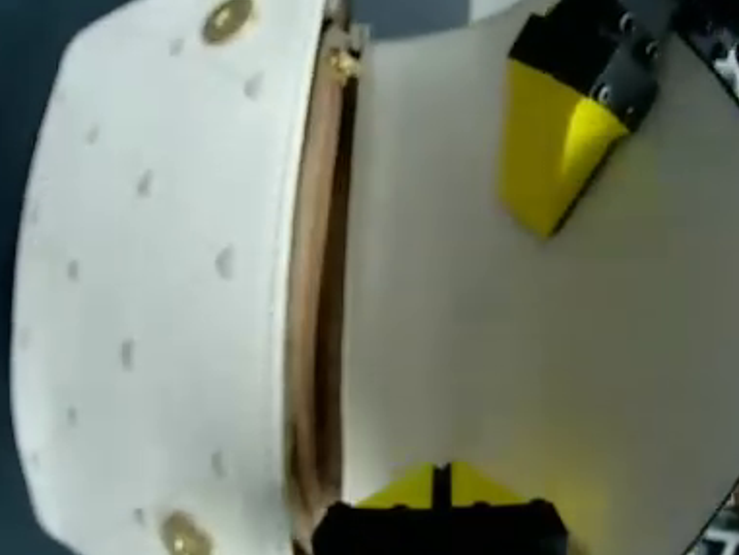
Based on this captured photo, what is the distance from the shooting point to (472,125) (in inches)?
4.64

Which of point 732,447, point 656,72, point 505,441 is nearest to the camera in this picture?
point 732,447

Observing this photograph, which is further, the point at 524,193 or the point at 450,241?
the point at 450,241

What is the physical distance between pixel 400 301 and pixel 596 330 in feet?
0.193

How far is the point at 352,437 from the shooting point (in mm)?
126

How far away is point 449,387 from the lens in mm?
112

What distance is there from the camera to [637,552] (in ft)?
0.207

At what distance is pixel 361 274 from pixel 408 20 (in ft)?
1.146

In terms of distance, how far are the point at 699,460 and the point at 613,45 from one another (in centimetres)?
8.9

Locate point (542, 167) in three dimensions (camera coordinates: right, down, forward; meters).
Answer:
(0.040, -0.026, 0.088)

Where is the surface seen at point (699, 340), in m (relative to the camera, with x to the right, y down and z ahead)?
(0.066, 0.012, 0.063)

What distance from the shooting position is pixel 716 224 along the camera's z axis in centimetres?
6.2

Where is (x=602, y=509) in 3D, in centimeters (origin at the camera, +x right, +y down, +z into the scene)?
(5.3, 5.5, 7.5)

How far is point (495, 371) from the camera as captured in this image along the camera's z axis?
4.10 inches

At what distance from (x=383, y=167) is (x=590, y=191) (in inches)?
2.71

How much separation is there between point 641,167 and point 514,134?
31 mm

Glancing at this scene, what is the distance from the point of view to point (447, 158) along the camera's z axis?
0.122 meters

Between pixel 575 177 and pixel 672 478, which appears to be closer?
pixel 672 478

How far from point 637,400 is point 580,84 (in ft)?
0.229

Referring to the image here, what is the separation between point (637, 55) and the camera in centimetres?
6.7

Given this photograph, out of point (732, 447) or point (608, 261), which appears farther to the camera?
point (608, 261)

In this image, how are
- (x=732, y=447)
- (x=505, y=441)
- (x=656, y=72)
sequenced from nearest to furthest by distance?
(x=732, y=447), (x=656, y=72), (x=505, y=441)

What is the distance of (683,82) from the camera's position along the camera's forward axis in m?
0.067
